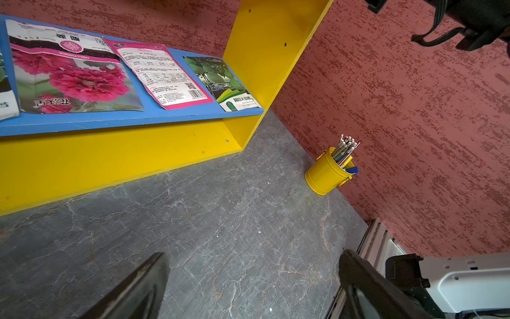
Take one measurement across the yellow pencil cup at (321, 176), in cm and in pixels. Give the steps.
Physical size ≈ 11.0 cm
Opposite edges: (308, 185), (338, 165)
Apparent size = √((338 − 308)² + (185 − 165)²) = 36 px
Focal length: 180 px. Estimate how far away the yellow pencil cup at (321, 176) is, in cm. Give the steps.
Depth = focal length × physical size ÷ apparent size = 180 × 11.0 ÷ 36 = 55.0 cm
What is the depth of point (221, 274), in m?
0.308
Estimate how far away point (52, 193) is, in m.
0.263
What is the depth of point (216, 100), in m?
0.355
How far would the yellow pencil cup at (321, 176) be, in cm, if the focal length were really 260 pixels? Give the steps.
Depth = focal length × physical size ÷ apparent size = 260 × 11.0 ÷ 36 = 79.4 cm
